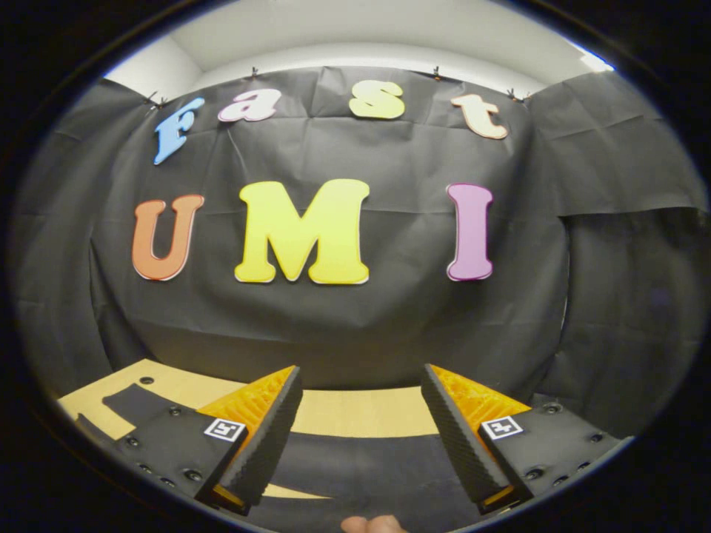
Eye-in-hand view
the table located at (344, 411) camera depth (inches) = 20.3
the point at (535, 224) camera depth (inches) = 26.6
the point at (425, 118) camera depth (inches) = 29.3
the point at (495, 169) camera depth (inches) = 27.4
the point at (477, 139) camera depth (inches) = 28.7
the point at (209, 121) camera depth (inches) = 24.2
